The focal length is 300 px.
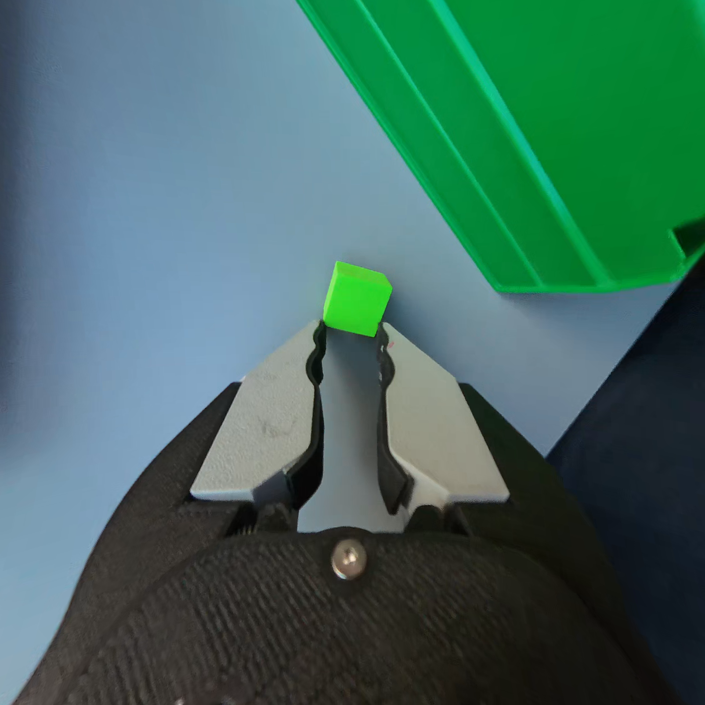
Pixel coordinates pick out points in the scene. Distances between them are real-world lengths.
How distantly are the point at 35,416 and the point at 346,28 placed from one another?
22.4 cm

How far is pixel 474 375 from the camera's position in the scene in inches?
6.95

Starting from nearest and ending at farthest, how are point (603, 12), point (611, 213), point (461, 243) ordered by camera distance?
1. point (603, 12)
2. point (611, 213)
3. point (461, 243)

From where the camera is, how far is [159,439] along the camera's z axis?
141 millimetres

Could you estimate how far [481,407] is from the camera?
86mm

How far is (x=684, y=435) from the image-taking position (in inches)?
6.03

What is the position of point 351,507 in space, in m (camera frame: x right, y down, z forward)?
(-0.001, 0.085, 0.163)

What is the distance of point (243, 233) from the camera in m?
0.14

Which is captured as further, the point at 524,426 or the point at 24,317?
the point at 524,426

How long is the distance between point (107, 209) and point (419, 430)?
16.1 centimetres

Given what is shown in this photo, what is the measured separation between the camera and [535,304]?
0.18 metres

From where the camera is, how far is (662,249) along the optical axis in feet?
0.35

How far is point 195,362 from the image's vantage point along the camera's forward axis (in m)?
0.14

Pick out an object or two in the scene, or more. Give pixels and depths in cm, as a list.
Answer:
- green plastic box (534,133): 11.2 cm
- grey table (152,191): 13.5 cm
- small bright green cube (356,301): 12.9 cm

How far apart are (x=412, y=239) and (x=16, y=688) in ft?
0.93

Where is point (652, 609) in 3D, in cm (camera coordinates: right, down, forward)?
(14.1, 12.1, 13.9)

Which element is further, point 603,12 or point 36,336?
point 36,336

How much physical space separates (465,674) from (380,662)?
0.01m
